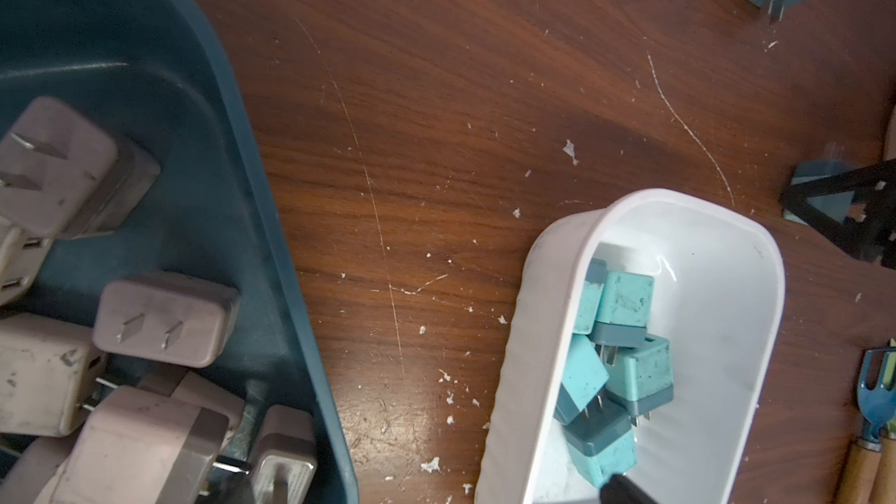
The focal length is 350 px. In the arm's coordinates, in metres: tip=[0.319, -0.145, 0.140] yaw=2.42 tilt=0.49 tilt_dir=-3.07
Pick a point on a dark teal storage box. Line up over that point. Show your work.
Dark teal storage box: at (70, 21)
Spot straight below the gripper: (350, 331)
Offset right in the image ≈ -0.104 m
Offset up in the image ≈ 0.132 m
Image right, in the arm's axes = (cos(yaw), sin(yaw)) = (cos(2.42), sin(2.42)) = (-0.751, 0.661)
Image up, in the arm's axes = (-sin(yaw), cos(yaw)) = (-0.661, -0.751)
Move = offset right * image right + offset up * image up = -0.104 * (-0.751, 0.661) + 0.132 * (-0.661, -0.751) = (-0.009, -0.168) m
Goal = tip + move = (0.319, -0.145) + (-0.009, -0.168) = (0.310, -0.313) m
Length of the move = sqrt((-0.009)^2 + (-0.168)^2) = 0.168 m
Lined up before the move (within 0.02 m)? 0.168 >= 0.02, so no
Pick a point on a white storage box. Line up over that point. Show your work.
White storage box: at (664, 234)
Spot straight below the gripper: (350, 331)
Offset right in the image ≈ 0.214 m
Offset up in the image ≈ 0.048 m
Image right, in the arm's axes = (cos(yaw), sin(yaw)) = (cos(2.42), sin(2.42)) = (-0.751, 0.661)
Image up, in the arm's axes = (-sin(yaw), cos(yaw)) = (-0.661, -0.751)
Move = offset right * image right + offset up * image up = 0.214 * (-0.751, 0.661) + 0.048 * (-0.661, -0.751) = (-0.192, 0.105) m
Goal = tip + move = (0.319, -0.145) + (-0.192, 0.105) = (0.127, -0.040) m
Length of the move = sqrt((-0.192)^2 + 0.105^2) = 0.219 m
Lined up before the move (within 0.02 m)? 0.219 >= 0.02, so no
